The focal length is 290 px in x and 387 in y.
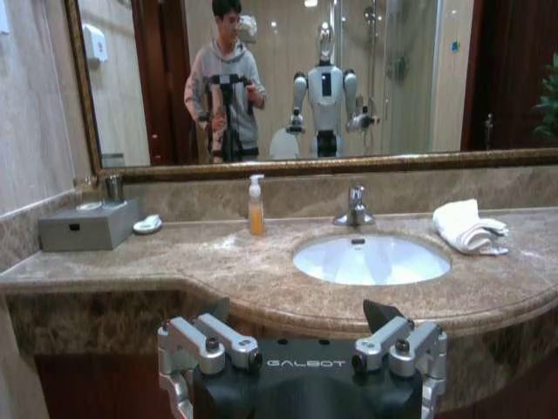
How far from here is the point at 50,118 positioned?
0.810m

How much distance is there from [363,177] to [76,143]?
900 millimetres

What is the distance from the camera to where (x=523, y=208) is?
0.916 metres

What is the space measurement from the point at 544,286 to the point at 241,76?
1.563 m

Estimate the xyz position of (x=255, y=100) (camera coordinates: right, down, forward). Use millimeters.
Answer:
(-161, -511, 1740)

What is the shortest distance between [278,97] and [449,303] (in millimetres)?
2590

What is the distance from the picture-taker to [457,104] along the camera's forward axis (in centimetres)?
200.4

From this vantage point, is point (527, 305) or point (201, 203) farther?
point (201, 203)

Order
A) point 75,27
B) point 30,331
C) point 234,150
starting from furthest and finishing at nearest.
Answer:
1. point 234,150
2. point 75,27
3. point 30,331

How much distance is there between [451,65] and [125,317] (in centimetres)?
236.7

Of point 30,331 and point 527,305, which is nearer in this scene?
point 527,305

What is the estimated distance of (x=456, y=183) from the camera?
2.972 feet

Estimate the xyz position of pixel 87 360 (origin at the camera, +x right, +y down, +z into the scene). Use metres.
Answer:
(-0.521, 0.300, 0.753)

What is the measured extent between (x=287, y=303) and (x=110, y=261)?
486mm

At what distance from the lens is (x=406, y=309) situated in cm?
51.3

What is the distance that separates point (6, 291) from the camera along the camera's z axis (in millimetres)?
648

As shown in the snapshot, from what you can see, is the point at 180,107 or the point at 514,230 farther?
the point at 180,107

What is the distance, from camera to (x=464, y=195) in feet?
3.010

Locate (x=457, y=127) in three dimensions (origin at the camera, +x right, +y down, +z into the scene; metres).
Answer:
(1.260, -0.457, 2.022)

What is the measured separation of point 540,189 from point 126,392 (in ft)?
4.364

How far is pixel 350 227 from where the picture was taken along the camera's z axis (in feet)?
2.824

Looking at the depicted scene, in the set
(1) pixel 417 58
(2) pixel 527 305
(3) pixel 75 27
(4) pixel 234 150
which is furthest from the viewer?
(1) pixel 417 58

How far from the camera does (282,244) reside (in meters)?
0.761
